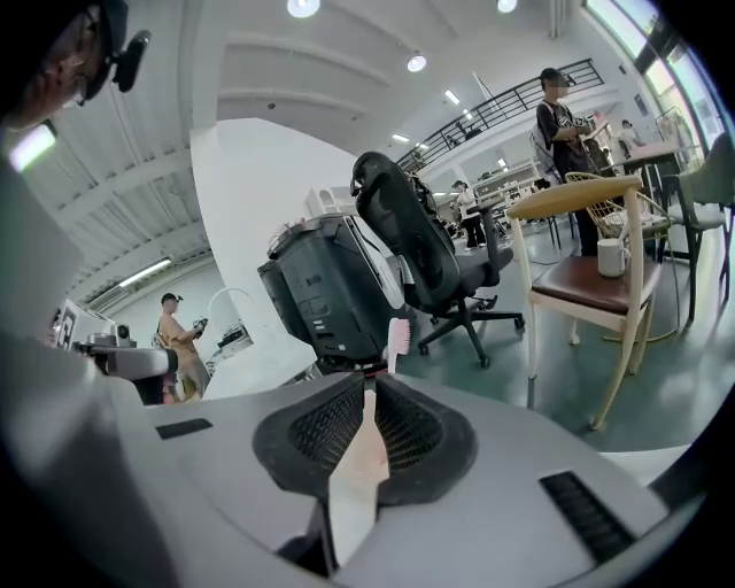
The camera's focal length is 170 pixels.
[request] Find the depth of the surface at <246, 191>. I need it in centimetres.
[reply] 176 cm
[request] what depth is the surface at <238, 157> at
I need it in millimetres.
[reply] 1698 mm
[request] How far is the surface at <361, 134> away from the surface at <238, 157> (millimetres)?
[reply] 5586 mm
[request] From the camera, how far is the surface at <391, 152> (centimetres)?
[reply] 617 cm
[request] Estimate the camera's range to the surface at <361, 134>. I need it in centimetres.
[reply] 526 cm
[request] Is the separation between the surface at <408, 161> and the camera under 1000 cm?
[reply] yep
